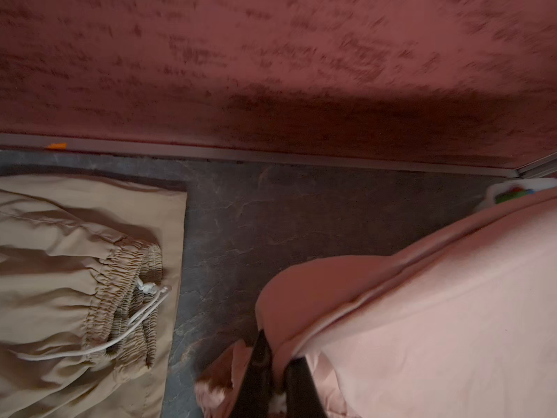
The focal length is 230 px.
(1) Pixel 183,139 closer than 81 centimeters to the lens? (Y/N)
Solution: Y
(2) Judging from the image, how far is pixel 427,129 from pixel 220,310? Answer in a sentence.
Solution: The distance separating pixel 427,129 and pixel 220,310 is roughly 46.2 centimeters.
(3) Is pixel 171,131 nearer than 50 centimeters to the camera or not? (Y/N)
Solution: Y
